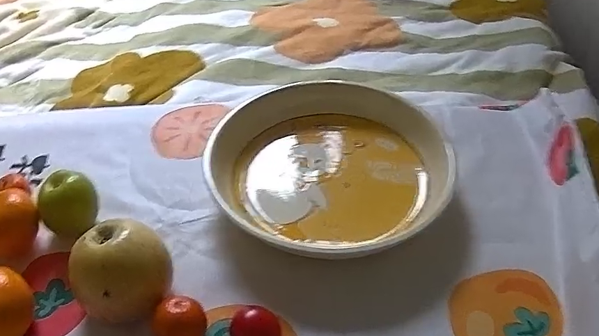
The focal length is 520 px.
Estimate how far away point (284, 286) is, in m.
0.368
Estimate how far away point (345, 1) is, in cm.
100.5
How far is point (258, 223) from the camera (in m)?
0.395
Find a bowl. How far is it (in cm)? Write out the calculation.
Location: (237, 133)
Edges: (203, 170), (455, 170)
Apparent size = 455 - 203 = 252 px
Actual size: about 19.6 cm
Distance = focal length * actual size / apparent size = 520 * 19.6 / 252 = 40.4 cm
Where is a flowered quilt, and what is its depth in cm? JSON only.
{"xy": [198, 23], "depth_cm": 97.7}
